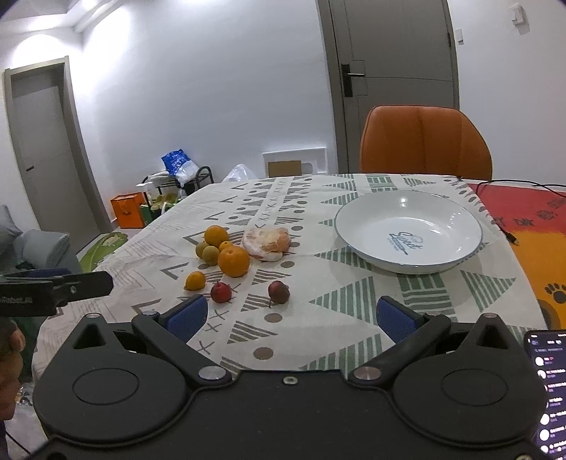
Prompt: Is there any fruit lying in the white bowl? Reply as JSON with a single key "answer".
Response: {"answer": "no"}

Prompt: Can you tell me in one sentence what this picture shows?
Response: A black gripper with blue-lined fingers faces a table with a patterned cloth, an assortment of fruit and a large white bowl, with a brown chair and a grey door behind.

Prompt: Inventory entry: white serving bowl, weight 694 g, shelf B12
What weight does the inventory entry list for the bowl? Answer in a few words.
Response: 694 g

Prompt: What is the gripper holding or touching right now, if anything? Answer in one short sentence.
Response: The gripper isn't holding anything.

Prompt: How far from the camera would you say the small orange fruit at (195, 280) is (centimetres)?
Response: Looking through the camera, the small orange fruit at (195, 280) is about 32.6 cm away.

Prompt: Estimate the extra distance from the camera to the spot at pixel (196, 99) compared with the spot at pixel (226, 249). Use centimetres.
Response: The spot at pixel (196, 99) sits deeper in the scene than the spot at pixel (226, 249), by 144.7 cm.

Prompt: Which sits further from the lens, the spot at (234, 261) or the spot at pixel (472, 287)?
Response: Seen from the camera, of the spot at pixel (472, 287) and the spot at (234, 261) the further one is the spot at (234, 261).

